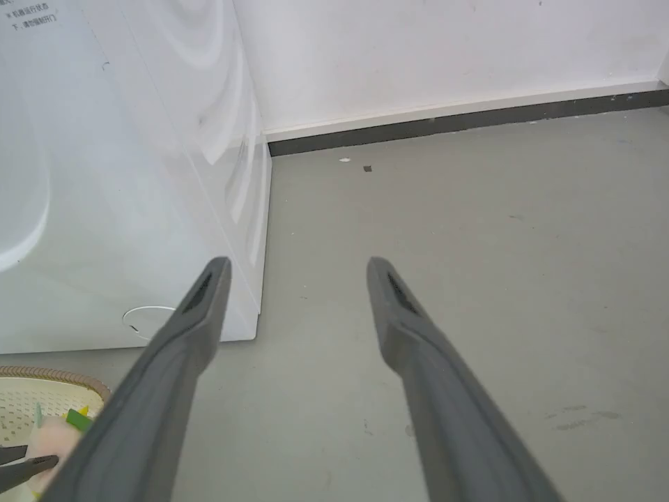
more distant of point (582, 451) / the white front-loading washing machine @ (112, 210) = point (582, 451)
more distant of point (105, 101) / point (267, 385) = point (267, 385)
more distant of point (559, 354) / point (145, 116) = point (559, 354)
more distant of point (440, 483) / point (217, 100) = point (217, 100)
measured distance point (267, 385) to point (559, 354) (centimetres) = 39.9
